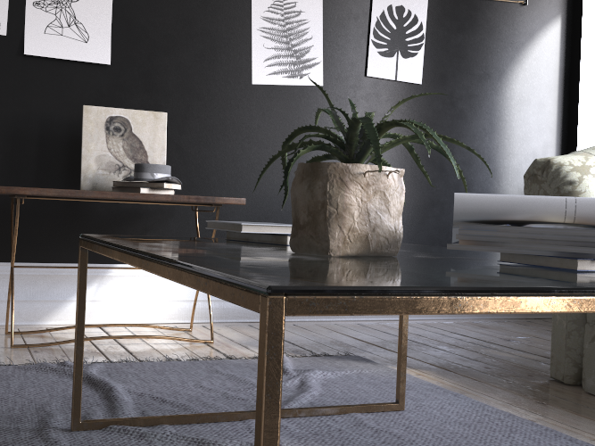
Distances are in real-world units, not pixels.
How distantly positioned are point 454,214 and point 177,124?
10.2 ft

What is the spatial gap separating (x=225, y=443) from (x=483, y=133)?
12.1ft

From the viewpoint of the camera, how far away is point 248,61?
183 inches

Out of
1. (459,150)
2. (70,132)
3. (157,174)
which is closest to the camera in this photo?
(157,174)

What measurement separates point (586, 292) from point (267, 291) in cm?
48

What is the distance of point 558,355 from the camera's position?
130 inches

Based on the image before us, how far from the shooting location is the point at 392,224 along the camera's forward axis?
5.56 ft

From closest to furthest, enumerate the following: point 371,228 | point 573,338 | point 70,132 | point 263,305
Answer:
point 263,305 < point 371,228 < point 573,338 < point 70,132

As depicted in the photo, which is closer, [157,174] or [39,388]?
[39,388]

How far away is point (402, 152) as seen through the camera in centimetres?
508

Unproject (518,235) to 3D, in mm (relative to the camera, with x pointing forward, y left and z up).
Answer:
(1545, -427, -25)

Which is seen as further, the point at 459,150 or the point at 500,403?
the point at 459,150

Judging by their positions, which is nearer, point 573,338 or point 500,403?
point 500,403

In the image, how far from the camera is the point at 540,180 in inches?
136

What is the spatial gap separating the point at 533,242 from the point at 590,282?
0.32 m

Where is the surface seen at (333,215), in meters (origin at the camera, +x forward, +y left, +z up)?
(1.61, -0.07, 0.02)

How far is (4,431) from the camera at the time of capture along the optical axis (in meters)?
2.20

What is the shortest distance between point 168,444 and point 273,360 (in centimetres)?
135

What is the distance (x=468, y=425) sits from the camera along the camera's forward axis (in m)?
2.52

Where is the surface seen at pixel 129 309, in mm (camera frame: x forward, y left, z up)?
(4356, 928, -481)

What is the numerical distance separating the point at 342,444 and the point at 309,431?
5.9 inches

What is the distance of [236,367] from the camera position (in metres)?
3.27

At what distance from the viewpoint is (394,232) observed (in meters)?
1.70
